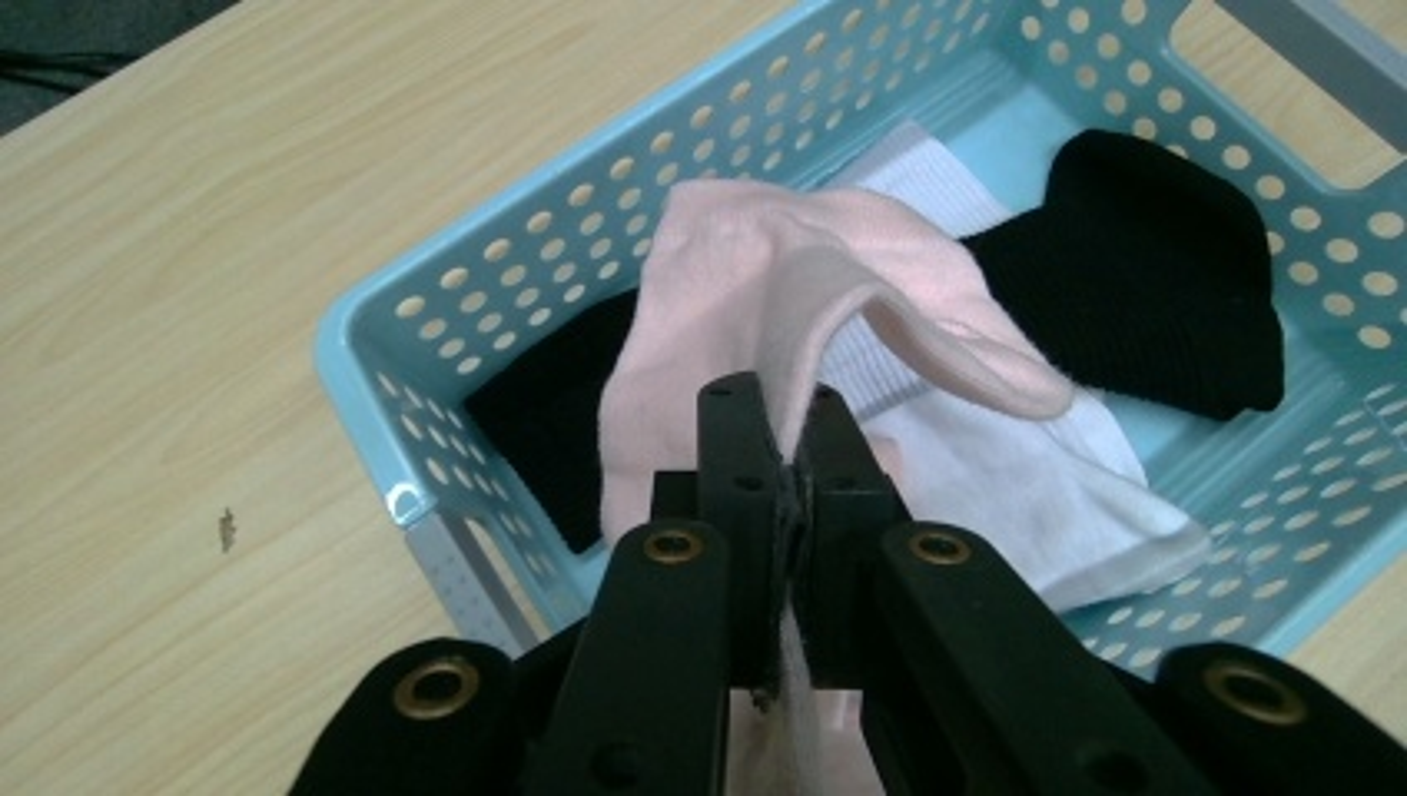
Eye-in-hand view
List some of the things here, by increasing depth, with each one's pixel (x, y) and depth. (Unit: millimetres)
light blue plastic basket: [1302, 505], 204 mm
white sock: [1066, 502], 221 mm
black sock: [1146, 273], 250 mm
black sock: [539, 409], 257 mm

